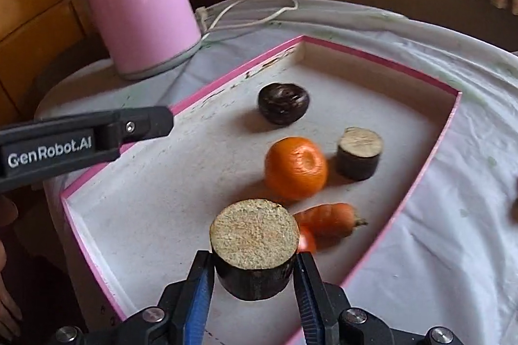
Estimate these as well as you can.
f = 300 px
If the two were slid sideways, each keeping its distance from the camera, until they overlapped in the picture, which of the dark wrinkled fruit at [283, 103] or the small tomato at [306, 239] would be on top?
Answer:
the small tomato
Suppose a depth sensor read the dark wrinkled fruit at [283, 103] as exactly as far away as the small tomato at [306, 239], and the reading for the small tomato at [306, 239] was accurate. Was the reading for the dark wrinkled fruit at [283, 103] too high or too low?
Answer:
too low
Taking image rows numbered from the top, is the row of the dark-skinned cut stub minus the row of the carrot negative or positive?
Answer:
negative
